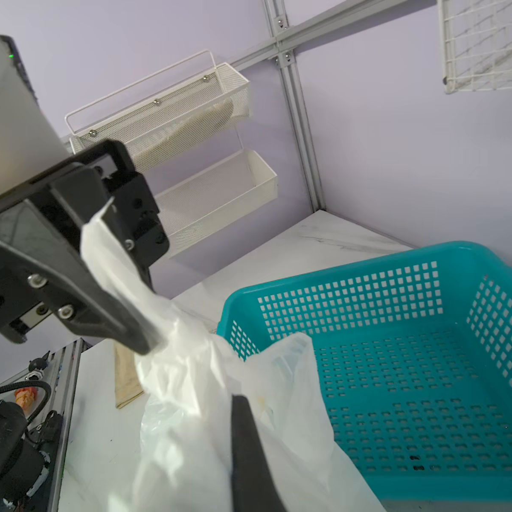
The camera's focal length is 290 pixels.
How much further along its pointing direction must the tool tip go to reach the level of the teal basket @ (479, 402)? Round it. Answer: 15 centimeters.
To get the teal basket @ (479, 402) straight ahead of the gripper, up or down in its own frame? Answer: Down.
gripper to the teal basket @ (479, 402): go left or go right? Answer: Right.
